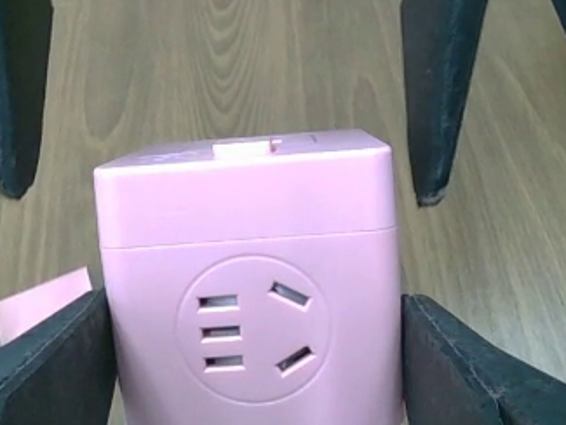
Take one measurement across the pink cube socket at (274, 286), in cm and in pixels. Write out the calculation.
True size ≈ 5.9 cm
Edges: (108, 298), (399, 278)
Size in pixels = √((399 − 108)² + (298 − 278)²) = 292 px
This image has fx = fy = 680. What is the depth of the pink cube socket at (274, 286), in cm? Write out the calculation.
Distance from the camera = focal length × true size ÷ size in pixels = 680 × 5.9 ÷ 292 = 13.7 cm
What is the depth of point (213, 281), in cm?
13.4
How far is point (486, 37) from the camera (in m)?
0.372
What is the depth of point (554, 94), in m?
0.342
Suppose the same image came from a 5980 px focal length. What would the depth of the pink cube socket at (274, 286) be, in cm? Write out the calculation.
Distance from the camera = focal length × true size ÷ size in pixels = 5980 × 5.9 ÷ 292 = 120.8 cm
